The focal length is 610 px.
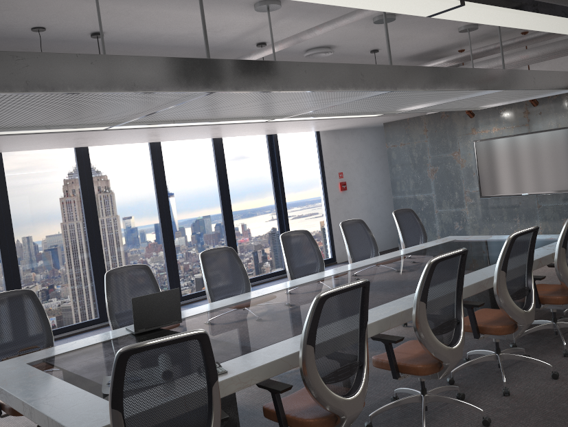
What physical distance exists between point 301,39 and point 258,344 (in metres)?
3.50

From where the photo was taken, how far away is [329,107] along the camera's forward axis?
5330 mm

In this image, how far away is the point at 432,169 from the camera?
10.7 metres

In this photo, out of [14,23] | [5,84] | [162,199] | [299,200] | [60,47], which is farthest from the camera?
[299,200]

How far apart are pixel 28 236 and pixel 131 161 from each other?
1.82 m

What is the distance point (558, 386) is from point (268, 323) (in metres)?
2.15

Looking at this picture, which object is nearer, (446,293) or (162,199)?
(446,293)

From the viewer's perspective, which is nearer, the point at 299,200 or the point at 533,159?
the point at 533,159

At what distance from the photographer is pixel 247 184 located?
10540 mm

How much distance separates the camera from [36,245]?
8302mm

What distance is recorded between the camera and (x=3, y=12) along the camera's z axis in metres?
4.91

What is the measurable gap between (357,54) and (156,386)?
6.75 m

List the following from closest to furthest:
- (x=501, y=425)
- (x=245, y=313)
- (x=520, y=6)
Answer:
(x=520, y=6)
(x=501, y=425)
(x=245, y=313)

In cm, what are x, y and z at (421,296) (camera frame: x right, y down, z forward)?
(85, 51, 373)

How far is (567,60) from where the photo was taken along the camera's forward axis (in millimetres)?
8608

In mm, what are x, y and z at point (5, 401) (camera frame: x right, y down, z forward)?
(-1606, 1082, 3619)

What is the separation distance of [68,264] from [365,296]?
6249mm

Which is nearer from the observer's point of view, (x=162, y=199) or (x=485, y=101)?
(x=485, y=101)

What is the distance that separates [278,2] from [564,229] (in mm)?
3157

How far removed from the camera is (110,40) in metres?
6.17

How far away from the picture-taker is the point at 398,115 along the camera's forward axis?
1016cm

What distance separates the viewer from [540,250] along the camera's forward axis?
572 centimetres

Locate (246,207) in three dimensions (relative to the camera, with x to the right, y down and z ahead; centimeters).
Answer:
(-64, -10, 1051)
